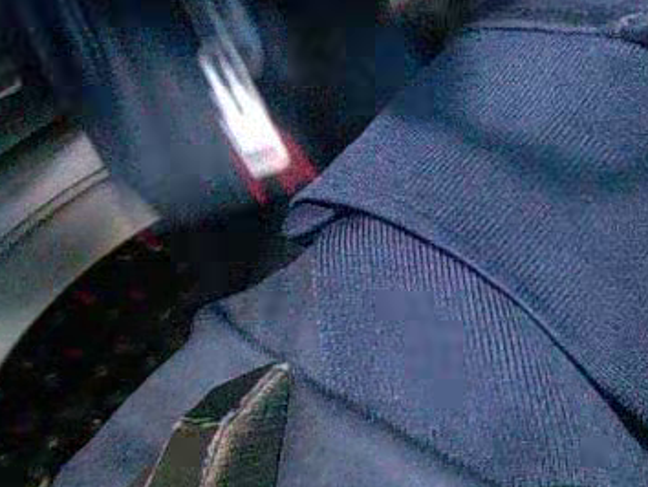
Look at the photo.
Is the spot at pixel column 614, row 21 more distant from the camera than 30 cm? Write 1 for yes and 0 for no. 0
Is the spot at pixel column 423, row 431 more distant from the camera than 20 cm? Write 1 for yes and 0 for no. 0
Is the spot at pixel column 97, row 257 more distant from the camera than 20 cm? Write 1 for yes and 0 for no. 1
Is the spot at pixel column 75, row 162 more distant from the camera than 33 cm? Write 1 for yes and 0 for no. 1
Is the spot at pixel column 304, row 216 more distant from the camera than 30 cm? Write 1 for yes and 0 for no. 0
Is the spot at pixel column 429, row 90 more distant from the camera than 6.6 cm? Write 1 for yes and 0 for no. 1
